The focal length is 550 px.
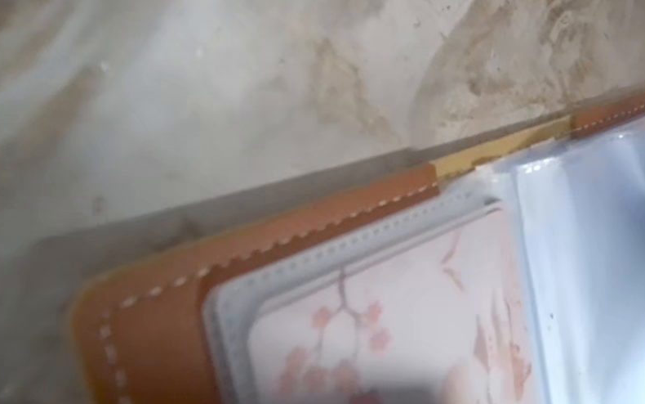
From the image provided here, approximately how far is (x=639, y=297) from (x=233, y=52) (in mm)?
106

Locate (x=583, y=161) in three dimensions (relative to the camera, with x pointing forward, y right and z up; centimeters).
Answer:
(11.5, 5.9, 0.8)

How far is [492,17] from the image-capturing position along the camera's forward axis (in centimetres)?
11.0

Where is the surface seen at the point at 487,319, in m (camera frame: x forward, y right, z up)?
(0.104, 0.032, -0.021)

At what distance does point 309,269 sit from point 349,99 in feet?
0.09

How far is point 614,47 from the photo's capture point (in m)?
0.13

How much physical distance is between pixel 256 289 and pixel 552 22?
87mm

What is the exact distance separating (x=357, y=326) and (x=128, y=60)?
1.95 inches

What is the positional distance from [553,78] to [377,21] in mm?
49

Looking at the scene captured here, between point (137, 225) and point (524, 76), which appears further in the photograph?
point (524, 76)

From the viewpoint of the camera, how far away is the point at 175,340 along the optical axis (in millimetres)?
84

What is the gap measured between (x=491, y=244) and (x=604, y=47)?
0.07 m

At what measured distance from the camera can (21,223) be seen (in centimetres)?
8.1

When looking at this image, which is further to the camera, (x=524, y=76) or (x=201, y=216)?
(x=524, y=76)

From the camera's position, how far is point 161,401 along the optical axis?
0.08m

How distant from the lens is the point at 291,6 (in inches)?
3.64

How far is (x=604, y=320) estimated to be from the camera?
11.8 cm

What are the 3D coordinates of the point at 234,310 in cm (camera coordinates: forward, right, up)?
(8.6, -1.1, -1.4)

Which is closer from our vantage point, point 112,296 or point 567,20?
point 112,296

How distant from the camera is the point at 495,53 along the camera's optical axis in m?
0.11

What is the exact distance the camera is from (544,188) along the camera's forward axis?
11.0 centimetres
